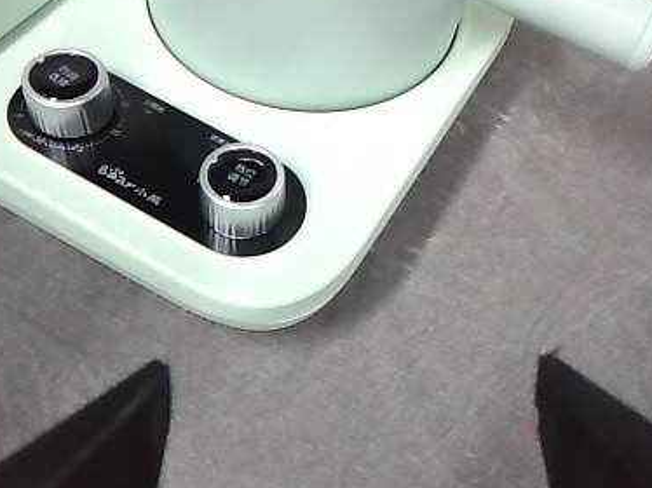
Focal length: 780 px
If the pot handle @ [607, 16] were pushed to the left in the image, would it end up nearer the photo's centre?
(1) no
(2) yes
(2) yes
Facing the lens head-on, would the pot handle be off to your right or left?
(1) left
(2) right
(1) left
